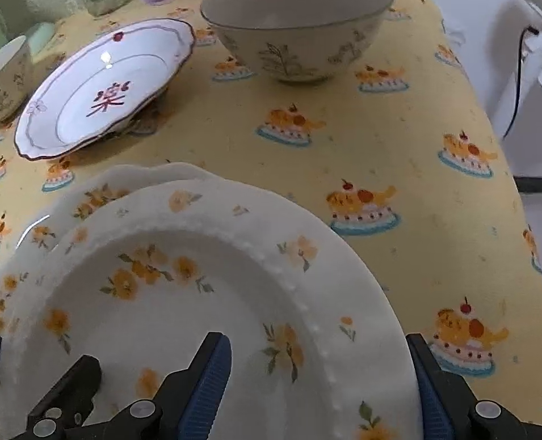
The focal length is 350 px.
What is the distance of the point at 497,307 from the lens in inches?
5.67

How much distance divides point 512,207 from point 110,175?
231 mm

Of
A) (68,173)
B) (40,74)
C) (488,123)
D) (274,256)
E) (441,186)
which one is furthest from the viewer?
(40,74)

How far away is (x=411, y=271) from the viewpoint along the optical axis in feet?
0.53

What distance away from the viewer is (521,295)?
5.69 inches

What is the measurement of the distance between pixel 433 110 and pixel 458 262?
114mm

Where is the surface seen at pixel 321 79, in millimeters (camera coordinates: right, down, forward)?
(35, -106, 245)

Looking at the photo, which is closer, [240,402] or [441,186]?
[240,402]

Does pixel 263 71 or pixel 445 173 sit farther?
pixel 263 71

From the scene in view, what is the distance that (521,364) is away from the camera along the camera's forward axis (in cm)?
12.7

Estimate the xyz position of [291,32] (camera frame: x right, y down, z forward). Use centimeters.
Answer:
(0.9, -10.1, 16.9)

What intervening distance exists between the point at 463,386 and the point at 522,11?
69.2 cm

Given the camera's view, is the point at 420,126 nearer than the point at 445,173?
No

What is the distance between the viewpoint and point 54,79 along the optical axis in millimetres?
283

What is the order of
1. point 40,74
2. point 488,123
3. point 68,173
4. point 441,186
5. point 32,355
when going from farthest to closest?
point 40,74
point 68,173
point 488,123
point 441,186
point 32,355

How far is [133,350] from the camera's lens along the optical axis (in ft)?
0.48

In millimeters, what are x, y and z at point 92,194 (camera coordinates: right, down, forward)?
(-103, -16, 182)

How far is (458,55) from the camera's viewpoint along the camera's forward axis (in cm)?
55.2

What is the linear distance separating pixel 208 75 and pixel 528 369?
30.0 cm

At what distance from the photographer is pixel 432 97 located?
0.22m

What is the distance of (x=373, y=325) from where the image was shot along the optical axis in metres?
0.10

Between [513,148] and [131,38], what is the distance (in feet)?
3.12

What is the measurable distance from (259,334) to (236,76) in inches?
8.19
